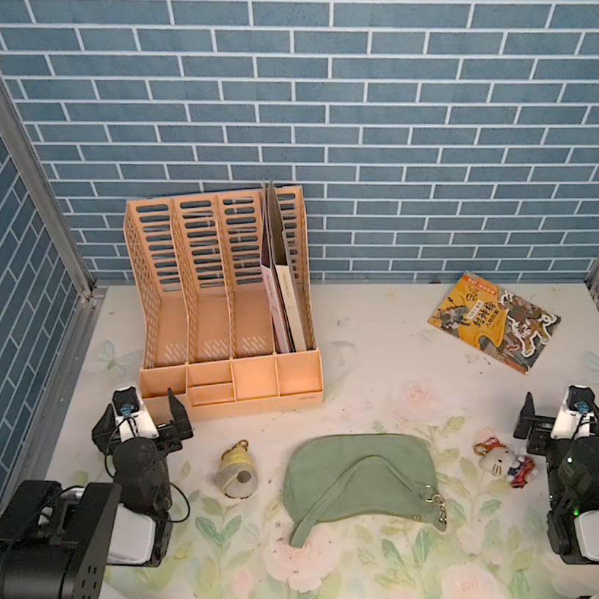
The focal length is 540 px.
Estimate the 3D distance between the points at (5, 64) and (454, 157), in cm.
79.4
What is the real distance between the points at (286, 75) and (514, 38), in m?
0.37
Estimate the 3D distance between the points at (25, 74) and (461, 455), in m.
0.99
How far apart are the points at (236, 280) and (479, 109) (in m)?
0.59
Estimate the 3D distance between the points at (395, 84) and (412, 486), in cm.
68.3
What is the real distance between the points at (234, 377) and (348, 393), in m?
0.23
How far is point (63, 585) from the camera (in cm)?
44.3
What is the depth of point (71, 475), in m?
0.94
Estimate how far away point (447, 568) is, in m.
0.84
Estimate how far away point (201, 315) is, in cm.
117.0
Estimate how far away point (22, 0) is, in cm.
81.7
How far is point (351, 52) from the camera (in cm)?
87.4
